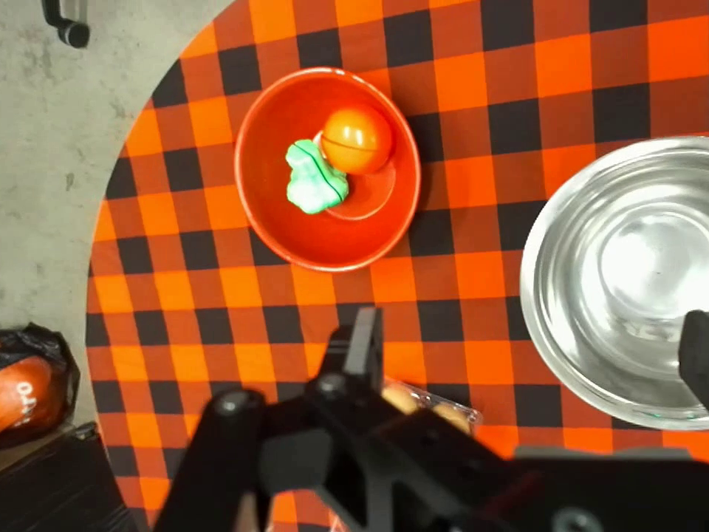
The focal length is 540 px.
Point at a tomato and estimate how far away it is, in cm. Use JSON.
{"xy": [357, 138], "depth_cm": 43.1}
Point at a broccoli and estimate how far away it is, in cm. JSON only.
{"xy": [315, 181], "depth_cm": 44.5}
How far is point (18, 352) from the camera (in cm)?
154.0
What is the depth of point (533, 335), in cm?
40.2
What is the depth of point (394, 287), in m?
0.497
